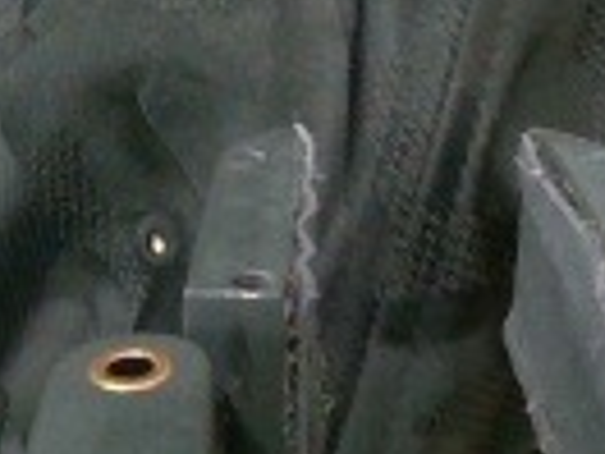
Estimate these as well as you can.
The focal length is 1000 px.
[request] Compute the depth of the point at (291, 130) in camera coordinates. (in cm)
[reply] Somewhere near 12.0 centimeters.
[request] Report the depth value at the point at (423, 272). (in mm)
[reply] Close to 102 millimeters.
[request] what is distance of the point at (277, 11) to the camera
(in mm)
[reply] It's about 123 millimeters away.
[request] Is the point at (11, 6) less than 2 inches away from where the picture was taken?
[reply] no
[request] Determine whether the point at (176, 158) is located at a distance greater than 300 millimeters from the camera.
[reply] no
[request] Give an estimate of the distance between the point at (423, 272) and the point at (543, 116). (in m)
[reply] ~0.033 meters
